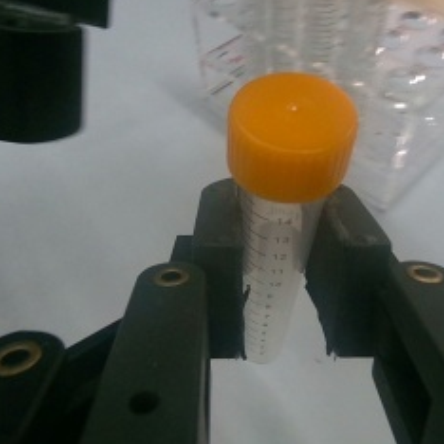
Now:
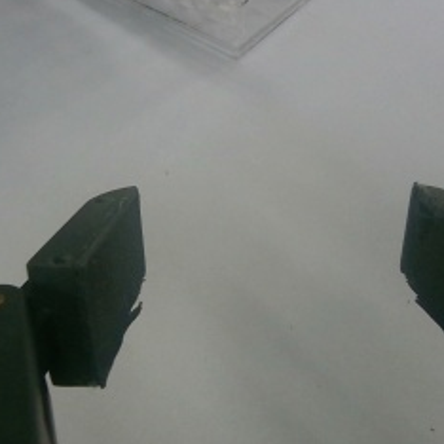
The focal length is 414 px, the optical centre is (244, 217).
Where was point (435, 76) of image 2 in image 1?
out of view
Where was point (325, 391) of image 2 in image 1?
out of view
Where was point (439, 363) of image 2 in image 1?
out of view
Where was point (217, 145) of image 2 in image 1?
hidden
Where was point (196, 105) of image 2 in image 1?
hidden
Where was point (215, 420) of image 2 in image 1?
out of view
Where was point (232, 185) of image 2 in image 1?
hidden
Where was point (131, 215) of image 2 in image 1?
on the gripper
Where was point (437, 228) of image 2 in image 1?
on the gripper
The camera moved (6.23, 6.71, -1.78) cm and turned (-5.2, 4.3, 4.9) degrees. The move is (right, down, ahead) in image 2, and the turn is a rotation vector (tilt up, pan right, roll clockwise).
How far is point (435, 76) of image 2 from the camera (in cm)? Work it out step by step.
Same point in image 1: out of view, so can't triangulate
Depth by eye ≈ 23.6 cm
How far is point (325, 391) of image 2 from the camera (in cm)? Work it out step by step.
Same point in image 1: out of view, so can't triangulate
Depth by eye ≈ 15.2 cm
